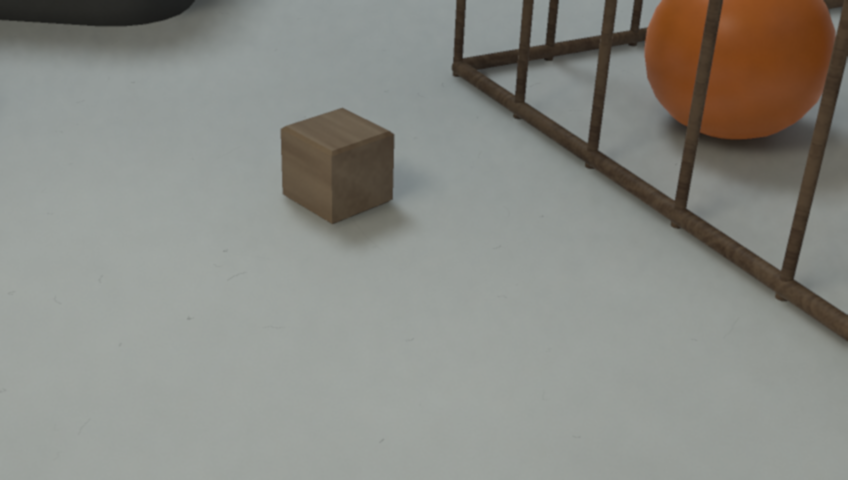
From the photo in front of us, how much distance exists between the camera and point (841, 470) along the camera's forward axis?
26.4 cm

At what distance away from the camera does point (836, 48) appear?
0.948 feet

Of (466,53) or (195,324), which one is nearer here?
(195,324)

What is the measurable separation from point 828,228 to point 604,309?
98 millimetres

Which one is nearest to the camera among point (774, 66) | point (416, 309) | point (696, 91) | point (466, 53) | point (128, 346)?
point (128, 346)

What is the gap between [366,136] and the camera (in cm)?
35.4

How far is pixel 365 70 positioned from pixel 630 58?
0.396 ft

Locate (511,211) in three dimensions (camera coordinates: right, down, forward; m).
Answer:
(0.029, -0.010, 0.370)

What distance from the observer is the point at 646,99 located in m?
0.458

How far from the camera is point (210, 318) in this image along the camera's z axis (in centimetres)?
30.9

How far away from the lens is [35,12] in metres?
0.508

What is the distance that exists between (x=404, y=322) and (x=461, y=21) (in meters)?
0.188

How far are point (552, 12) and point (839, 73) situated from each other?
0.204m

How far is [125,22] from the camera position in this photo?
50.9 cm

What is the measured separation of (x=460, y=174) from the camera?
1.286 feet

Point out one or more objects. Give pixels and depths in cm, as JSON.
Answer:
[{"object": "cube", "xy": [337, 164], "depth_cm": 34.7}]

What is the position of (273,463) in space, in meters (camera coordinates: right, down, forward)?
(-0.035, 0.052, 0.259)

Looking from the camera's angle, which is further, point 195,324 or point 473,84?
point 473,84
